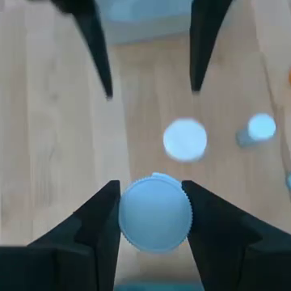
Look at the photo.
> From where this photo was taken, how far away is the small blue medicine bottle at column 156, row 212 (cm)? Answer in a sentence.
From where the picture was taken, the small blue medicine bottle at column 156, row 212 is about 9.2 cm away.
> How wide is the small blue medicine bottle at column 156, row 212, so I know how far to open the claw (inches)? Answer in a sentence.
For the small blue medicine bottle at column 156, row 212, the width is 1.0 in.
